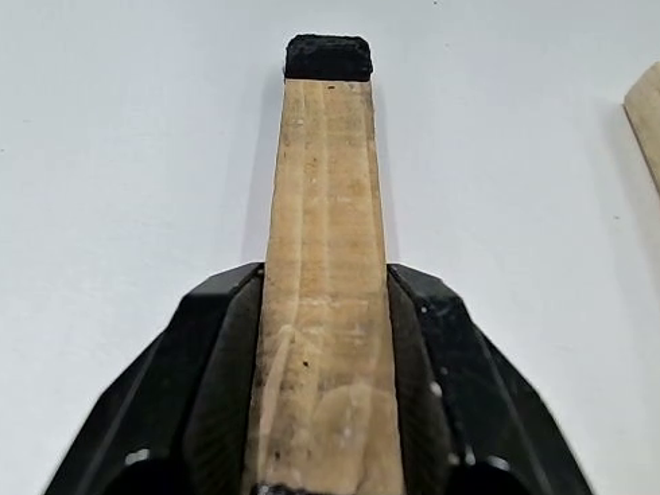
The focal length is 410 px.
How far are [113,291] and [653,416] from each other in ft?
0.448

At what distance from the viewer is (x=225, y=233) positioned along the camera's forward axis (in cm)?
12.2

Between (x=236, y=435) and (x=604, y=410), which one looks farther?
(x=604, y=410)

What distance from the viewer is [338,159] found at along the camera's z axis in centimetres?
11.6

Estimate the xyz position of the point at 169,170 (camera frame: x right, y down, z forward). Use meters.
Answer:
(-0.051, -0.024, 0.131)

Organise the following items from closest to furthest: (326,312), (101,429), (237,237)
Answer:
(101,429), (326,312), (237,237)

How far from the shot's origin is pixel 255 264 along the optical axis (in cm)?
9.7

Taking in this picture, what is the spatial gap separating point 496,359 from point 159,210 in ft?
0.333

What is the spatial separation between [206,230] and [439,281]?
72mm

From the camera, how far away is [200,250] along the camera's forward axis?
118mm

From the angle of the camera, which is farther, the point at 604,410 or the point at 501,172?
the point at 501,172

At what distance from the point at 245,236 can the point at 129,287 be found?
0.034 meters

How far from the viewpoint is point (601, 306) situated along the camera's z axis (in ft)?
0.358

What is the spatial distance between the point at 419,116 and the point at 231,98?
6.8 cm

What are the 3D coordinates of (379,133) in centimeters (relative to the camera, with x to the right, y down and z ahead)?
(1.7, -3.9, 14.2)

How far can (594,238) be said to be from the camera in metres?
0.121

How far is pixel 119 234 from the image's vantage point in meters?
0.117

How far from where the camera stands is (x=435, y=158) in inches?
5.37

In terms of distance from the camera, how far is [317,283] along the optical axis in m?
0.095

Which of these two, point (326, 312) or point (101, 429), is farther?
point (326, 312)

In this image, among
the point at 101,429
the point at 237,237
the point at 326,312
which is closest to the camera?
the point at 101,429

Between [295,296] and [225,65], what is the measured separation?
0.349 feet

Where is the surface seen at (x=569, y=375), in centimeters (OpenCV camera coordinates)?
(5.9, 3.2, 9.8)
